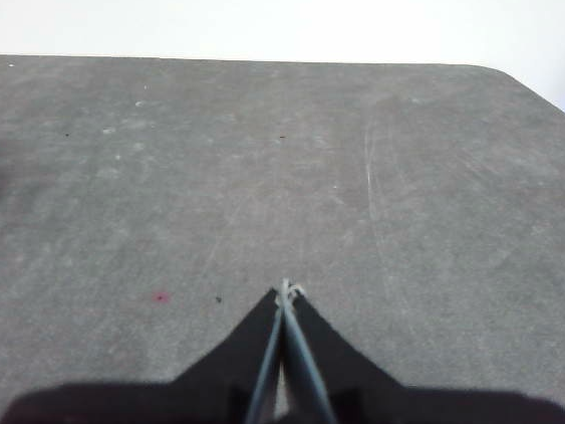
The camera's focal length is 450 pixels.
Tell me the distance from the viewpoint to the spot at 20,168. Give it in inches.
16 inches

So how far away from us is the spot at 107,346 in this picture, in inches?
10 inches

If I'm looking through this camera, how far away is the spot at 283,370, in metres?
0.12 metres

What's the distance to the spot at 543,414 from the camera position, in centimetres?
5 centimetres

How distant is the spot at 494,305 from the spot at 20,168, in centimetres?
41 centimetres

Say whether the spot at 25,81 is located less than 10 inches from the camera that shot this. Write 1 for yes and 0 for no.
0

